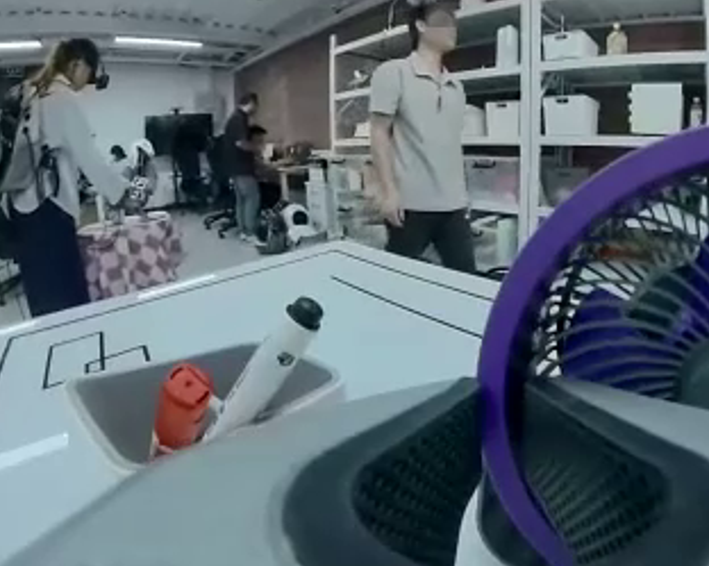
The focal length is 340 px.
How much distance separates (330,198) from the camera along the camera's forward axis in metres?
3.418

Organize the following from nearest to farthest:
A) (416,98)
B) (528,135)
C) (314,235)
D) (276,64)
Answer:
(416,98) < (528,135) < (314,235) < (276,64)

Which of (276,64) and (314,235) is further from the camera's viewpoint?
(276,64)

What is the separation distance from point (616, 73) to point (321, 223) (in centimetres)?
312.3

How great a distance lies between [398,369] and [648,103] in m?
1.749

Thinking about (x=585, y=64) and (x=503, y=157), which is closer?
(x=585, y=64)

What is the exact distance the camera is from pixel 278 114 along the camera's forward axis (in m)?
5.163

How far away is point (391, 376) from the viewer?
300 millimetres

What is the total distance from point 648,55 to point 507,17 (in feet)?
3.324

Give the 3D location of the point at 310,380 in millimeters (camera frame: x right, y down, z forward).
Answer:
(-27, 58, 218)

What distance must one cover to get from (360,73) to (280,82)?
8.776ft

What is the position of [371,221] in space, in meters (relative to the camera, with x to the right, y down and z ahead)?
(0.131, -0.517, 2.983)

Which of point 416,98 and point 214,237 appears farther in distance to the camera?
point 214,237

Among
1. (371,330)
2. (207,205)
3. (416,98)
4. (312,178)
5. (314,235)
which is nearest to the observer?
(371,330)

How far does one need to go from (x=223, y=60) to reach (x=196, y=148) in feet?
5.355

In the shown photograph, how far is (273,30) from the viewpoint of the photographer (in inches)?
184.12

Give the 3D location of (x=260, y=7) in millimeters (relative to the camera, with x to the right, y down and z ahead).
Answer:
(-1560, -3475, 3953)

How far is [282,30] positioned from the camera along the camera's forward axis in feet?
14.896

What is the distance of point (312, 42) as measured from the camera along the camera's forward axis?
4121 mm

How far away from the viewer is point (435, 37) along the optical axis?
3.711 feet

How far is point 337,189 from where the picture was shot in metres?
3.107

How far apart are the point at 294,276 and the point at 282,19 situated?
543.0 centimetres

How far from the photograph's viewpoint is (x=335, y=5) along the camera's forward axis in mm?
3611
